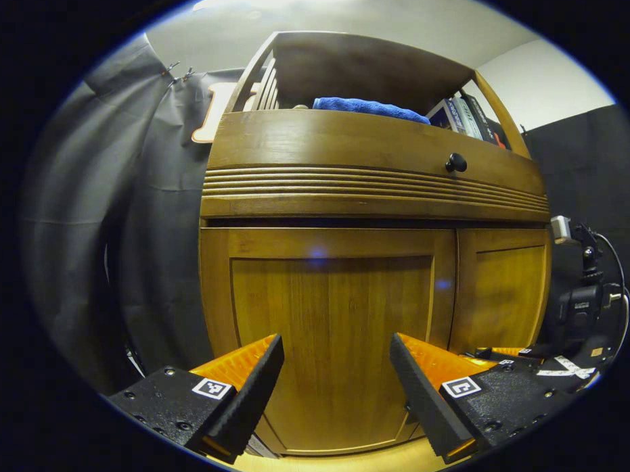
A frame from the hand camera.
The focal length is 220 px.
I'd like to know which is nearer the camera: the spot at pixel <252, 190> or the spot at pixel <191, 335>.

spot at pixel <252, 190>

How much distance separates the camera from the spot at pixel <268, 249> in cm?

19

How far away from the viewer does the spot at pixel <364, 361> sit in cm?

20

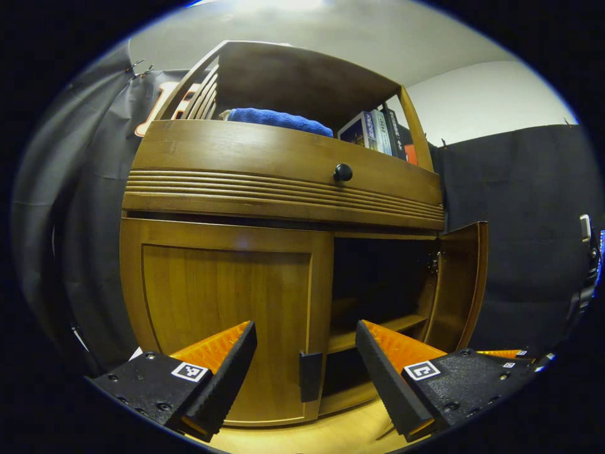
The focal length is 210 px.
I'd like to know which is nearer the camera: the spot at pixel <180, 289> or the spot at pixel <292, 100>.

spot at pixel <180, 289>

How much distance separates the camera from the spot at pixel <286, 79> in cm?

46

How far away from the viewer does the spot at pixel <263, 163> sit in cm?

23

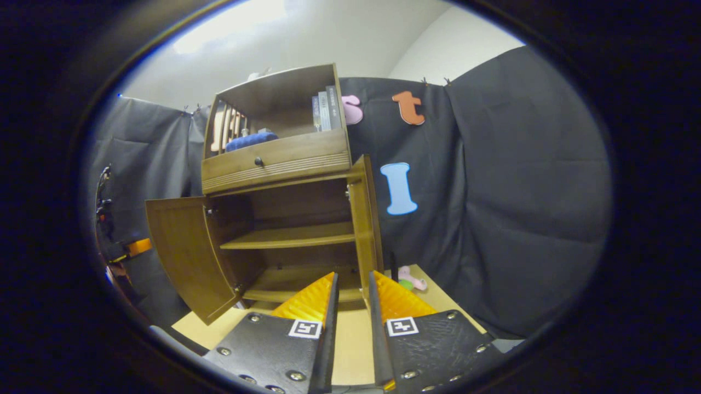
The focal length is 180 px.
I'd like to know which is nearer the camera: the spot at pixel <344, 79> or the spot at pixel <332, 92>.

spot at pixel <332, 92>

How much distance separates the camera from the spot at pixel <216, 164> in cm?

46

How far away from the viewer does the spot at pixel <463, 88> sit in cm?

72

